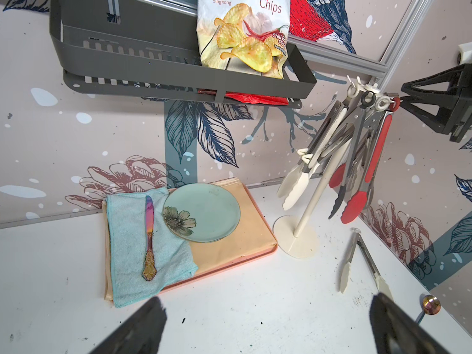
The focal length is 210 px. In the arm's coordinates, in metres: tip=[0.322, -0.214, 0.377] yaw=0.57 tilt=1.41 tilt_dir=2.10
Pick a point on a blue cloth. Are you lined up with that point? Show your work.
Blue cloth: at (175, 266)
Where the gripper would land if lowered vertically: below the image
Gap right in the image ≈ -0.092 m
Gap up in the image ≈ 0.203 m
Image right, in the arm's axes = (cos(yaw), sin(yaw)) = (cos(0.57), sin(0.57)) = (0.842, 0.540)
Image up, in the arm's axes = (-sin(yaw), cos(yaw)) = (-0.540, 0.842)
Move = gap right · image right + gap up · image up = -0.092 · (0.842, 0.540) + 0.203 · (-0.540, 0.842) = (-0.187, 0.121) m
New position = tip + move = (0.322, -0.214) + (-0.187, 0.121) = (0.135, -0.093) m
Distance to move = √((-0.187)² + 0.121²) = 0.223 m
Lined up (within 0.02 m)? 0.223 ≥ 0.02, so no
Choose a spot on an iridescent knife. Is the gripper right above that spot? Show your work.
Iridescent knife: at (148, 263)
Where the gripper would land if lowered vertically: below the image
Gap right in the image ≈ -0.151 m
Gap up in the image ≈ 0.217 m
Image right, in the arm's axes = (cos(yaw), sin(yaw)) = (cos(0.57), sin(0.57)) = (0.842, 0.540)
Image up, in the arm's axes = (-sin(yaw), cos(yaw)) = (-0.540, 0.842)
Move = gap right · image right + gap up · image up = -0.151 · (0.842, 0.540) + 0.217 · (-0.540, 0.842) = (-0.244, 0.101) m
New position = tip + move = (0.322, -0.214) + (-0.244, 0.101) = (0.078, -0.113) m
Distance to move = √((-0.244)² + 0.101²) = 0.264 m
Lined up (within 0.02 m)? 0.264 ≥ 0.02, so no
